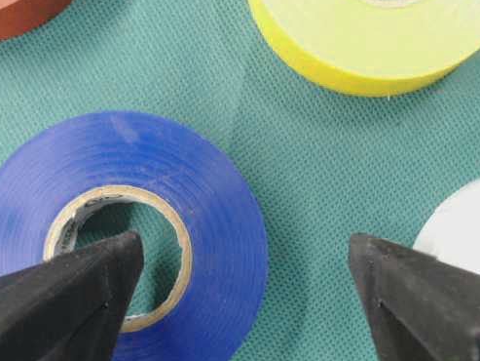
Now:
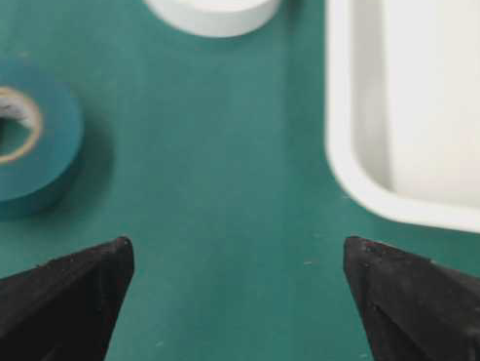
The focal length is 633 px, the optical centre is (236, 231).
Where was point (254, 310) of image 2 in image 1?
out of view
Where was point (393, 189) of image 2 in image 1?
out of view
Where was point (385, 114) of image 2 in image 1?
out of view
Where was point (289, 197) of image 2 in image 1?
out of view
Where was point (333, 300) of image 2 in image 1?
out of view
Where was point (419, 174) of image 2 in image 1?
out of view
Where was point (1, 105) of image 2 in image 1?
out of view
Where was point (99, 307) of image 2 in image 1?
on the gripper
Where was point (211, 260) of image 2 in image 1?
out of view
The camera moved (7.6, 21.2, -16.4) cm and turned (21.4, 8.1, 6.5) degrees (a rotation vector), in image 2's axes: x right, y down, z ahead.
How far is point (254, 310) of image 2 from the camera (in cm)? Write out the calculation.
Same point in image 1: out of view, so can't triangulate
Depth: about 26.7 cm
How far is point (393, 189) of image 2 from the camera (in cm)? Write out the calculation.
Same point in image 1: out of view, so can't triangulate
Depth: about 29.9 cm
